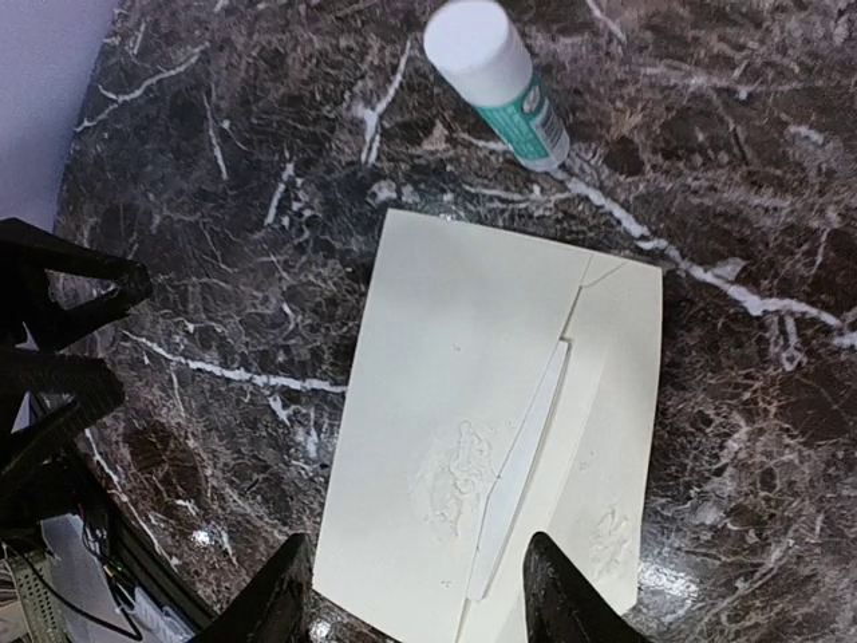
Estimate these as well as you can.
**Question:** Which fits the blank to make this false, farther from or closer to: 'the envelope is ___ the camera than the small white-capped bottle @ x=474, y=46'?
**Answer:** closer to

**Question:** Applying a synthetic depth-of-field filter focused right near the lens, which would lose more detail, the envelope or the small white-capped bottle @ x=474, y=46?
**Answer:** the envelope

